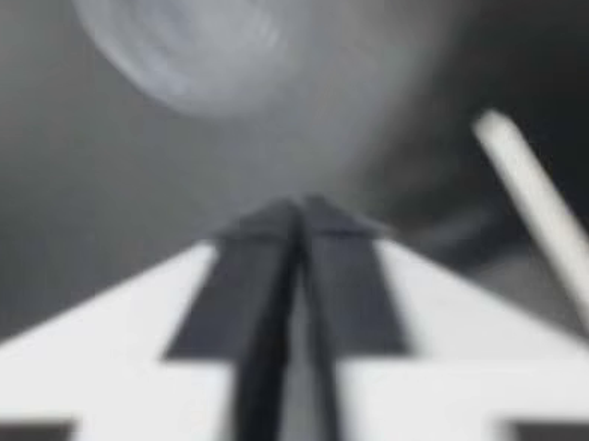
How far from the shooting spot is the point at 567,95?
297 mm

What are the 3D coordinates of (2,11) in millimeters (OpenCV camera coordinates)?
(-142, -102, 464)

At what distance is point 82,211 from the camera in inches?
16.07

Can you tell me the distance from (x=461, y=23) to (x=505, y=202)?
0.220 feet

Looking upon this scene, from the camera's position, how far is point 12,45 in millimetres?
455

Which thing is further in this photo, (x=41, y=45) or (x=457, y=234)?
(x=41, y=45)

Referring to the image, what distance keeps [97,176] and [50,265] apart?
0.04 meters

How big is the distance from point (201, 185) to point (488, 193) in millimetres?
122

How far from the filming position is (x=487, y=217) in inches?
11.81

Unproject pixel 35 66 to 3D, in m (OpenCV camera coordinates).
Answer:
(-0.120, -0.071, 0.444)

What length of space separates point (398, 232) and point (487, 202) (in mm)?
32

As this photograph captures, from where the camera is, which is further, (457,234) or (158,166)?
(158,166)

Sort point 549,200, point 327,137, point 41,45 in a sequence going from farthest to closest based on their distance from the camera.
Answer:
point 41,45 > point 327,137 > point 549,200

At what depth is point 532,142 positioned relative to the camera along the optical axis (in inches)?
11.75

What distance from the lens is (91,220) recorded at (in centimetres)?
40.4

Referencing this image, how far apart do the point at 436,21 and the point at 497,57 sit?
2.9 centimetres

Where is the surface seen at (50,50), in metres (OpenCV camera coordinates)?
(-0.112, -0.078, 0.440)

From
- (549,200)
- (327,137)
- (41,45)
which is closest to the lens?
(549,200)

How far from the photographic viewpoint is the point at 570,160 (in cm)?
29.0

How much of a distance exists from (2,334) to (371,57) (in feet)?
0.66

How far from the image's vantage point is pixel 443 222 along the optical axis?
30.8 cm

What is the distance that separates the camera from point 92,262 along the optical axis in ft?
1.30
